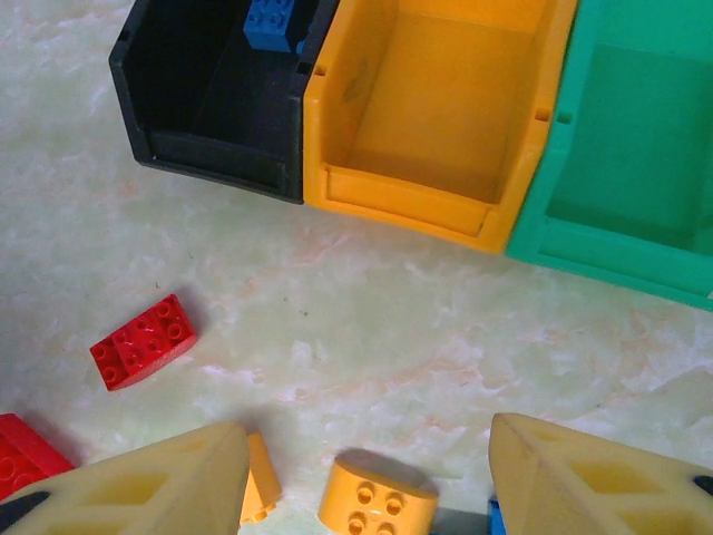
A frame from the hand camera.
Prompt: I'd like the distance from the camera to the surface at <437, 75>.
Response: The surface at <437, 75> sits about 30 cm away.

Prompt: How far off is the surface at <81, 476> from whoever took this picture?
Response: The surface at <81, 476> sits about 7 cm away.

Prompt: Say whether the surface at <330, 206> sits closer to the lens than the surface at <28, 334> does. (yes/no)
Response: Yes

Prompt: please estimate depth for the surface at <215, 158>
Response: Roughly 27 cm.

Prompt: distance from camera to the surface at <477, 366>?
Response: The depth is 26 cm.

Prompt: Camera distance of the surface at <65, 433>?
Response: About 28 cm from the camera.

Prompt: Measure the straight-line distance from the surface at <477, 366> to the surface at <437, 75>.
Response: About 20 cm.

